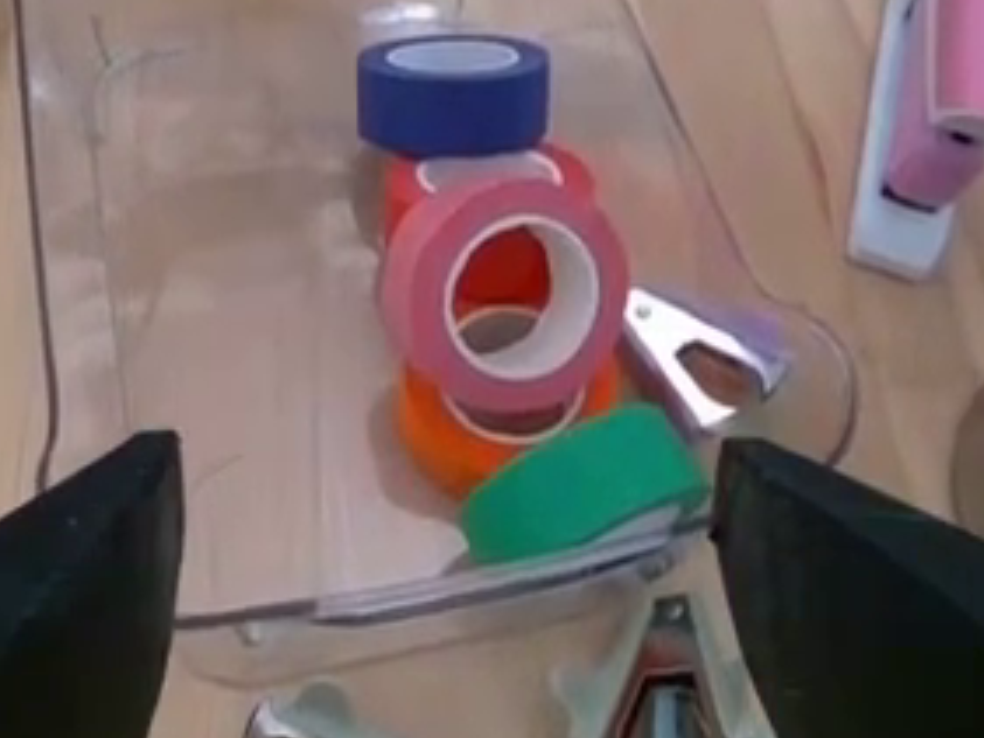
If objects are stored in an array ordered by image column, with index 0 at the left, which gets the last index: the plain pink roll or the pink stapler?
the pink stapler
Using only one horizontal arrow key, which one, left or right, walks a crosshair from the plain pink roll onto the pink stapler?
right
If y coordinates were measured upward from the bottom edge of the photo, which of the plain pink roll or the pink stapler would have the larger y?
the pink stapler
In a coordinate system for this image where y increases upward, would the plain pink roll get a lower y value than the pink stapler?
yes
